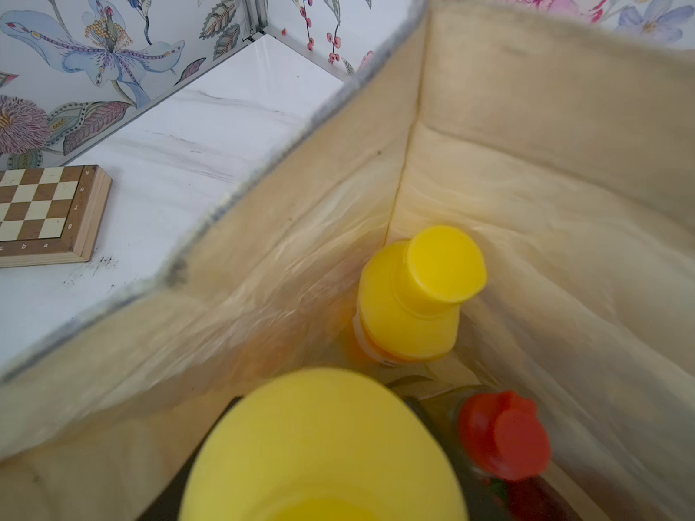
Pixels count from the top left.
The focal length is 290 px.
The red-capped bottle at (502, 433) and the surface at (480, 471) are 0.056 m apart.
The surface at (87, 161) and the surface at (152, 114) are 0.114 m apart.
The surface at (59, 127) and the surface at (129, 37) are 0.173 m apart.
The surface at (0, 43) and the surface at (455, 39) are 0.563 m apart.
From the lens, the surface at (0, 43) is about 0.318 m away.
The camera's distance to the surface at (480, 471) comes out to 0.074 m.
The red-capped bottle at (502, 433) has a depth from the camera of 0.120 m.
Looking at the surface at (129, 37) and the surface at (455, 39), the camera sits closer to the surface at (455, 39).
